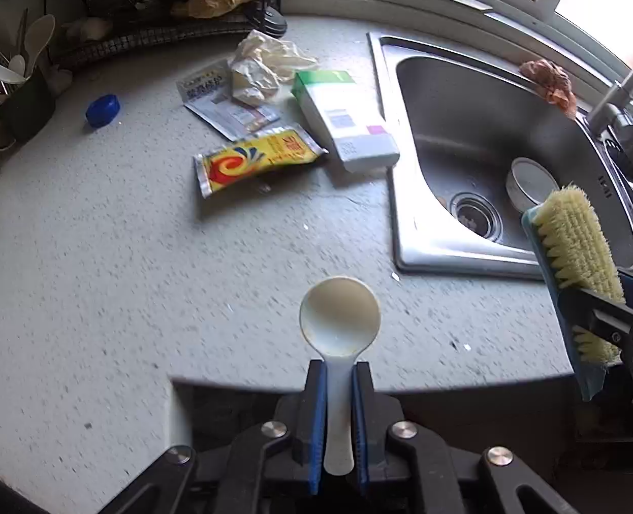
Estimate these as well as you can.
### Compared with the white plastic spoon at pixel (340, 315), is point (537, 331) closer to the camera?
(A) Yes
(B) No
B

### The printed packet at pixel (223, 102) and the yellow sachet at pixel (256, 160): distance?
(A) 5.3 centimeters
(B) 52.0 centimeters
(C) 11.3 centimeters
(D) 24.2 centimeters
C

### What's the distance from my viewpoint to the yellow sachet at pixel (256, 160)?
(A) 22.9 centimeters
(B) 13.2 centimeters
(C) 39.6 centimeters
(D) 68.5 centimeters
A

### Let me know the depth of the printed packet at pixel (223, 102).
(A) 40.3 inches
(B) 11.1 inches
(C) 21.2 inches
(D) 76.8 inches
B

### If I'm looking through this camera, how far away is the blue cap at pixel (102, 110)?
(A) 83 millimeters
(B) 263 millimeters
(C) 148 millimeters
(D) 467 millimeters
B

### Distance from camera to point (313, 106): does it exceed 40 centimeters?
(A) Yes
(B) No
B

